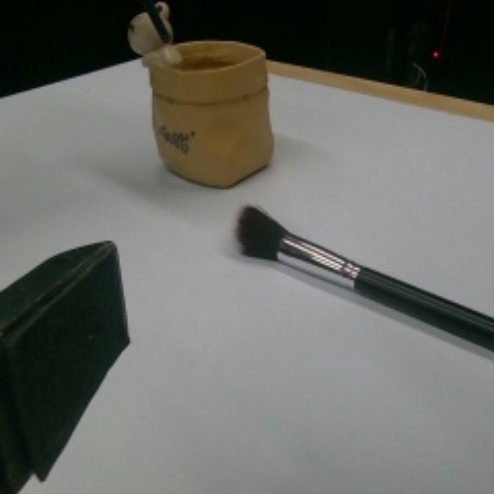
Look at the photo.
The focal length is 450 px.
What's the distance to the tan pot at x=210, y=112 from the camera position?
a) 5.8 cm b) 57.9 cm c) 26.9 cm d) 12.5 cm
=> c
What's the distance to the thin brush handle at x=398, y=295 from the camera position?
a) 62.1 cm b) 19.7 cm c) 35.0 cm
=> b
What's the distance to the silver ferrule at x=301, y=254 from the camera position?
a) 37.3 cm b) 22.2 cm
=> b
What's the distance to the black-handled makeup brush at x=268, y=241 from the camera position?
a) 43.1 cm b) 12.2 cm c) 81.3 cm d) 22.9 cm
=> d
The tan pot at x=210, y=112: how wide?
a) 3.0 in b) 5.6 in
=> a
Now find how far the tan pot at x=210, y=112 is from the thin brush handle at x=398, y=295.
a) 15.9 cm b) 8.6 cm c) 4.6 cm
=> a
